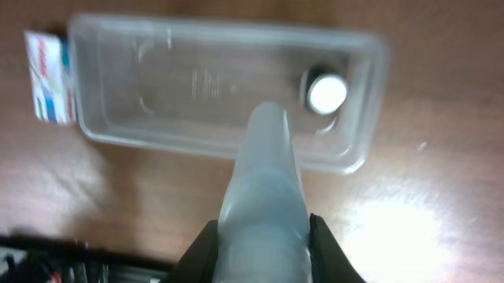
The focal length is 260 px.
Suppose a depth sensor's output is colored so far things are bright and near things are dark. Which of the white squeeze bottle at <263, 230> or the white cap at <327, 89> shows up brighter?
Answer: the white cap
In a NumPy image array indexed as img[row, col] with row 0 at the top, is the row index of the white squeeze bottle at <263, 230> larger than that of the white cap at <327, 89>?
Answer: yes
